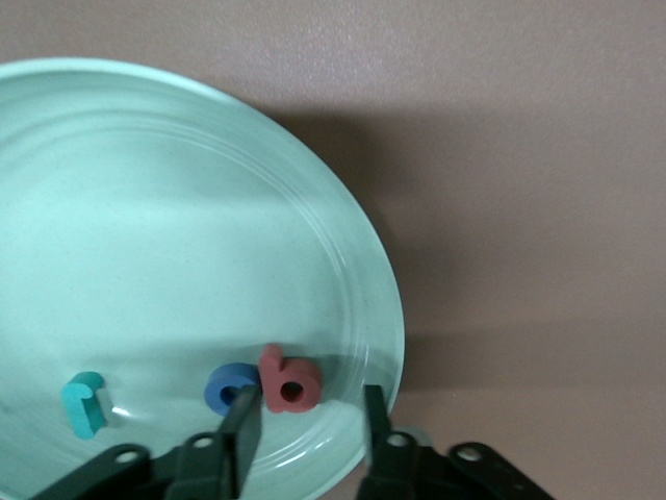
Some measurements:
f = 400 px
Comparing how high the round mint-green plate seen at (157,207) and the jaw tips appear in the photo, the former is higher.
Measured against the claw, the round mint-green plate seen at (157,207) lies left.
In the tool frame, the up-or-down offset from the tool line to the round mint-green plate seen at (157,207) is 3 in up.
